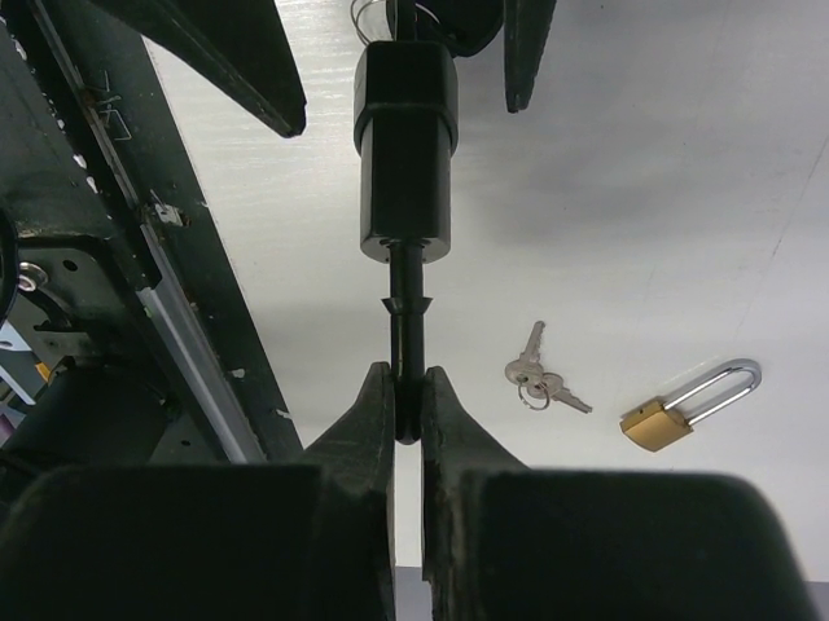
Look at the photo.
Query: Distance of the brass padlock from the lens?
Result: Somewhere near 276mm.
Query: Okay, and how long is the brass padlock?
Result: I'd say 73mm.
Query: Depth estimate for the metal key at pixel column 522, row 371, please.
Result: Somewhere near 268mm.
